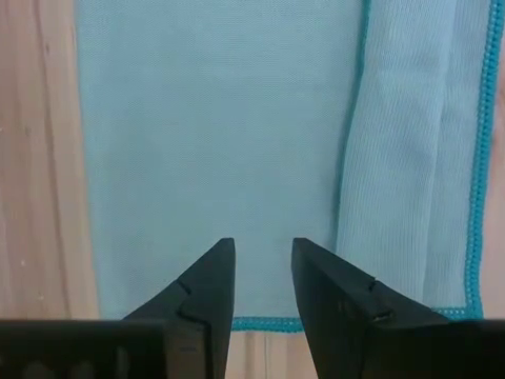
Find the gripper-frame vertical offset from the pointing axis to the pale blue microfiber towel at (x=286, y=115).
0.037 m up
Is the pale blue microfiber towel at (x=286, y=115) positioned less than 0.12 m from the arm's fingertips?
yes
